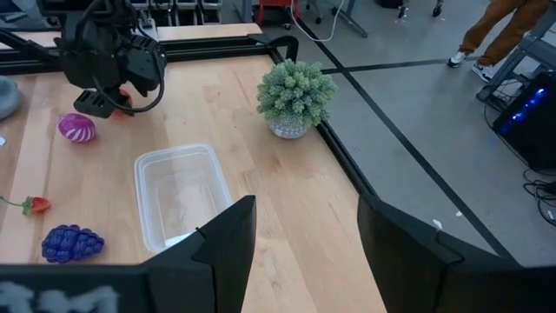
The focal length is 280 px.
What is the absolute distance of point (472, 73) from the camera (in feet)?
8.825

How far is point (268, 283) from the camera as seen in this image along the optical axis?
387 millimetres

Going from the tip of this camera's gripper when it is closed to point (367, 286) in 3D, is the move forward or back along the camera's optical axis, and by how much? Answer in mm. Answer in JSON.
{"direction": "forward", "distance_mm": 293}

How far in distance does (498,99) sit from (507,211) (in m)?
1.193

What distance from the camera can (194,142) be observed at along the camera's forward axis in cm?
53.6

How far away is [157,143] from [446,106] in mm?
2377

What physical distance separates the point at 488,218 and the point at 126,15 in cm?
189.6

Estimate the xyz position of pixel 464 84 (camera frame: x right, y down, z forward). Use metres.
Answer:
(1.679, -0.671, 2.534)

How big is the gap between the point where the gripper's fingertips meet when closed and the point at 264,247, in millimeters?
333

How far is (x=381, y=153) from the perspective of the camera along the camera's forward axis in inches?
70.87

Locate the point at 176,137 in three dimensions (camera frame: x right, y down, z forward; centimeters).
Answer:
(-19.6, -4.0, 53.7)

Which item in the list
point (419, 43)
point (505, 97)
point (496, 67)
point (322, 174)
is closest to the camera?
point (322, 174)

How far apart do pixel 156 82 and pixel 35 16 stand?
215.6 centimetres

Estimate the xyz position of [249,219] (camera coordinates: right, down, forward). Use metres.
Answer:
(-0.009, 0.019, 0.088)

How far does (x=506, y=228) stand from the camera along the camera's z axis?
5.051 ft

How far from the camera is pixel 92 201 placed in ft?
1.414

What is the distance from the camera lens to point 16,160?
45.8cm

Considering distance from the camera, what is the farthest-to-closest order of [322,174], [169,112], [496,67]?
[496,67]
[169,112]
[322,174]

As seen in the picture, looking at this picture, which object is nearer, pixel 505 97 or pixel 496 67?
pixel 505 97

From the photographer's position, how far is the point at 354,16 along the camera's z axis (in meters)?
3.204

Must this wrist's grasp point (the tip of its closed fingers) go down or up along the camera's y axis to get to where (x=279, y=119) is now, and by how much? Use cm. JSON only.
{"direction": "up", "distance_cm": 9.0}

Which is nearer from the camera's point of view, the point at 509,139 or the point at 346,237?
the point at 346,237

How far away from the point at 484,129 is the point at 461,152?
16.09 inches

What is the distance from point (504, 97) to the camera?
2.331 meters

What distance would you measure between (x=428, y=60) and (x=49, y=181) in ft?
10.165

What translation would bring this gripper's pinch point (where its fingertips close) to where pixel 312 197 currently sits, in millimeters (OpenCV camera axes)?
(47, 49, 381)

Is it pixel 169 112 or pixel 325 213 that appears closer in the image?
pixel 325 213
